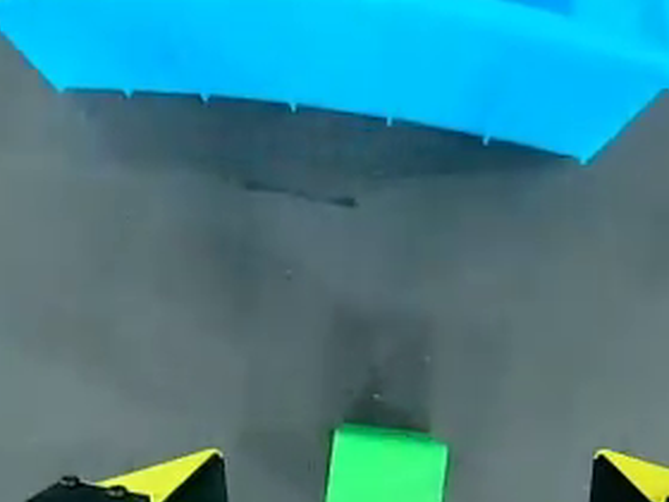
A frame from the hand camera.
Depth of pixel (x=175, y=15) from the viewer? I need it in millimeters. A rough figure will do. Around 127 mm
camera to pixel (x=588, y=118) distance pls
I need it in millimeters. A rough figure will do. Around 137 mm
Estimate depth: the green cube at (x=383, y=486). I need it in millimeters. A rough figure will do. Around 115 mm
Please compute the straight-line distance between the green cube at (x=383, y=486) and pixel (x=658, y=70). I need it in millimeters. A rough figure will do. Around 124 mm
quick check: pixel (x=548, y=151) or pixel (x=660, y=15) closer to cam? Pixel (x=660, y=15)
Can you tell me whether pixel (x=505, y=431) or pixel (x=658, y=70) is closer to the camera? Pixel (x=658, y=70)
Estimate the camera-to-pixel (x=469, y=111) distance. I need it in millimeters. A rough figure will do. Around 153 mm
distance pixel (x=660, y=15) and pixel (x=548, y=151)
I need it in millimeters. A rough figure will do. Around 70 mm
